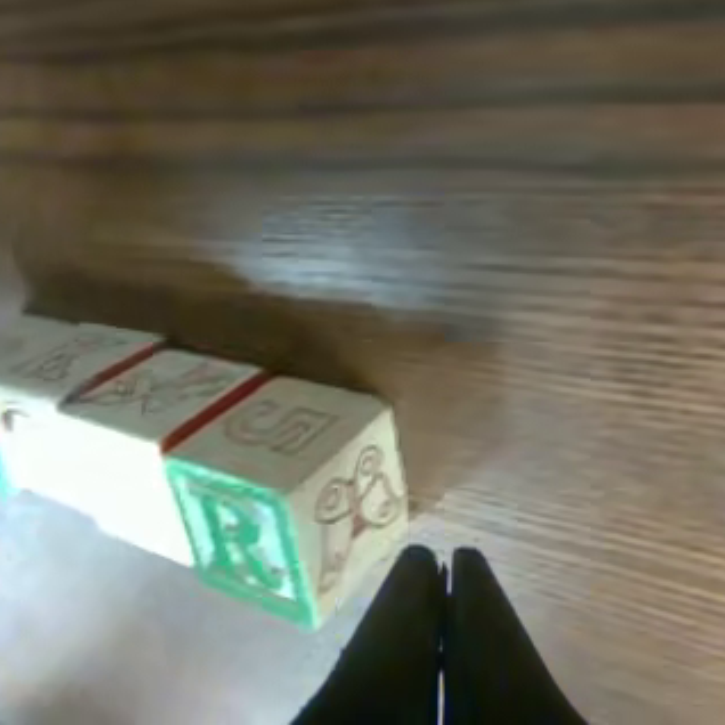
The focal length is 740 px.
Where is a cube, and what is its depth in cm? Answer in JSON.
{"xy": [286, 473], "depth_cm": 12.1}
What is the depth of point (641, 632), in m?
0.131
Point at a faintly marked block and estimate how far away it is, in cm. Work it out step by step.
Pixel: (121, 420)
Endpoints: (107, 532), (178, 351)
Span in pixels = √((178 - 107)² + (532 - 351)²) = 194 px
Physical span ≈ 3.9 cm
Distance from the camera = focal length × physical span / span in pixels = 740 × 3.9 / 194 = 14.9 cm
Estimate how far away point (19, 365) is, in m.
0.162
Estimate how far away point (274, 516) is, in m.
0.118
